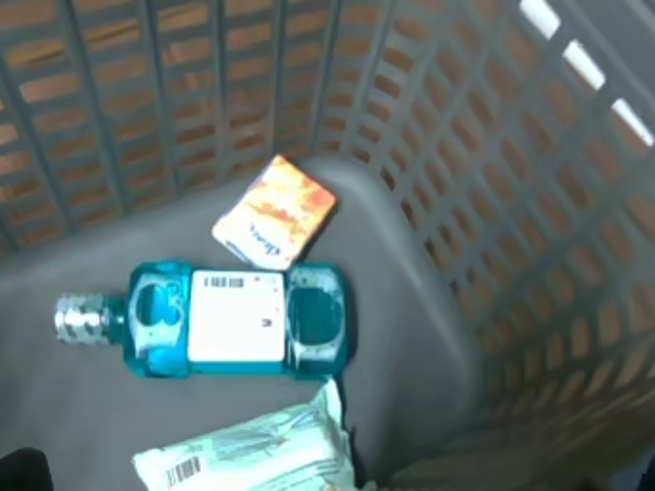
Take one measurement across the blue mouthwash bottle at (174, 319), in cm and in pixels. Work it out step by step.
Physical size ≈ 17.3 cm
Edges: (56, 318), (346, 322)
Size in the image = √((346 − 56)² + (322 − 318)²) = 290 px
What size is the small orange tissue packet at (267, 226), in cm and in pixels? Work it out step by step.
Physical size ≈ 7.6 cm
Edges: (241, 259), (308, 176)
Size in the image = √((308 − 241)² + (259 − 176)²) = 107 px
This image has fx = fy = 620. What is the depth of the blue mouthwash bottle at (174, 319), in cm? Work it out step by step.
Distance = focal length × physical size ÷ size in the image = 620 × 17.3 ÷ 290 = 37.0 cm
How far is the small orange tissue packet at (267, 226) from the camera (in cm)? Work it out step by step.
Distance = focal length × physical size ÷ size in the image = 620 × 7.6 ÷ 107 = 44.0 cm
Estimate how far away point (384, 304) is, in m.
0.439
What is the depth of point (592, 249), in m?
0.316
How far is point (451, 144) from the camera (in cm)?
38.0
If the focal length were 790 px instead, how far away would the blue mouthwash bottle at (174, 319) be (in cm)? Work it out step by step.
Distance = focal length × physical size ÷ size in the image = 790 × 17.3 ÷ 290 = 47.1 cm
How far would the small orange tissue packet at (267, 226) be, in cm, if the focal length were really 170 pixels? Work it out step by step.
Distance = focal length × physical size ÷ size in the image = 170 × 7.6 ÷ 107 = 12.1 cm
